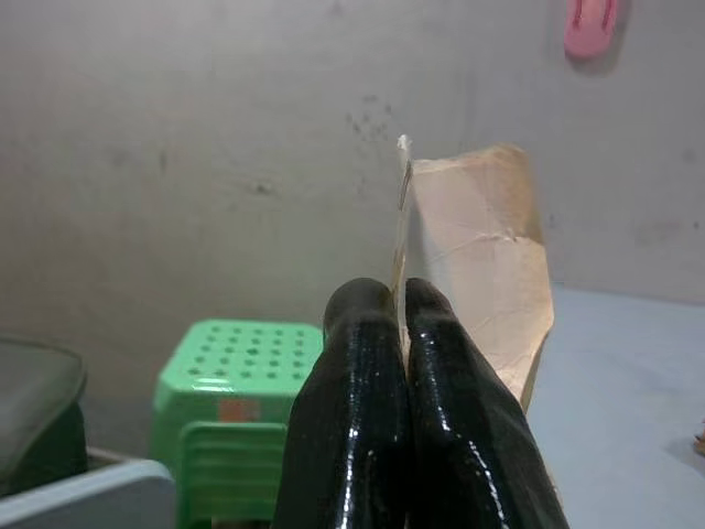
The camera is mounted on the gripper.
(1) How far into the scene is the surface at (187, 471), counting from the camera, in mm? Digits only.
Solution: 686
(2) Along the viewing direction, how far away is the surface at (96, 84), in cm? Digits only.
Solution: 90.8
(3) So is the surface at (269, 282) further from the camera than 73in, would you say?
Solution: no
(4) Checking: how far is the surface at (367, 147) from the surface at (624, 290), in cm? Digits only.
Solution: 58.9
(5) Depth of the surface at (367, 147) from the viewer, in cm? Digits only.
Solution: 87.9
